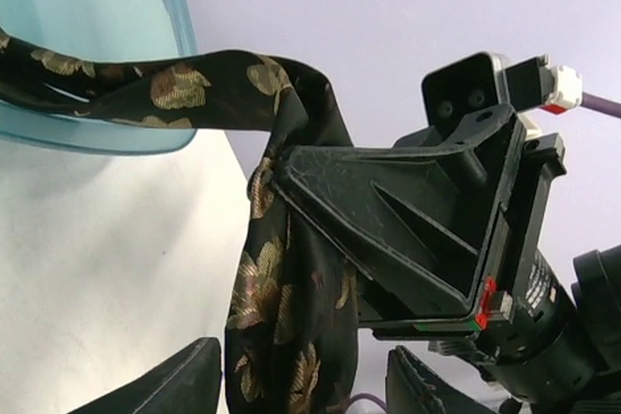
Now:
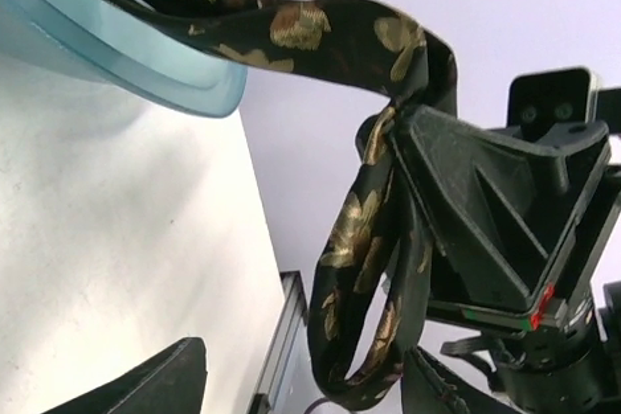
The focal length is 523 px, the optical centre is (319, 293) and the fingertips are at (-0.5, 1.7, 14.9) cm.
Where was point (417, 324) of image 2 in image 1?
[350, 359]
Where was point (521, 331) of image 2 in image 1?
[473, 332]
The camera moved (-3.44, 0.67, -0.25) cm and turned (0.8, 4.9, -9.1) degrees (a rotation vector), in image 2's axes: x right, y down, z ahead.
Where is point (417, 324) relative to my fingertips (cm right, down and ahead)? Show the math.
Same point in image 1: (350, 359)
Lens distortion: small
With the camera's turn undone = (350, 359) rotated by (-0.8, -4.9, 9.1) degrees = (294, 367)
Shift in x = 294 - 417 = -123 px
Pixels from centre = 294 - 319 = -25 px
Depth = (focal length * move right - pixels from centre * move ahead) / shift = (523 * (-3.44) - (-25) * (-0.25)) / (-123) = (-1799.12 - 6.25) / (-123) = -1805.37 / (-123) = 14.7 cm
Right of the camera = (x - centre x) * depth / focal length = (417 - 319) * 14.7 / 523 = 2.8 cm
Down from the camera = (y - centre y) * depth / focal length = (324 - 293) * 14.7 / 523 = 0.9 cm
Offset = (right, down, depth) - fingertips = (2.8, 0.9, 14.7) - (-0.5, 1.7, 14.9) = (3.3, -0.8, -0.2) cm
Is that point where the fingertips would close? maybe
